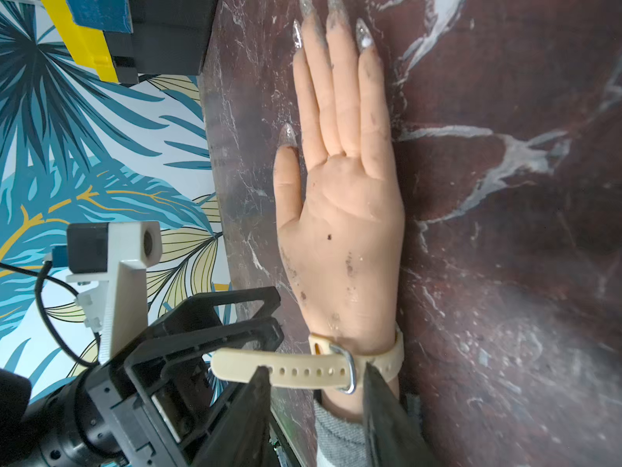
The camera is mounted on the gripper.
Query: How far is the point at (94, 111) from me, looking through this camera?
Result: About 20.4 inches.
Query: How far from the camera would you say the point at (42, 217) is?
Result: About 19.4 inches.
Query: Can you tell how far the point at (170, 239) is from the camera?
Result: About 23.5 inches.
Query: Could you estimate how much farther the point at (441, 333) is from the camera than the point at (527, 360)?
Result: About 1.2 inches.
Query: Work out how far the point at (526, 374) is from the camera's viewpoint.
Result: About 3.9 inches.
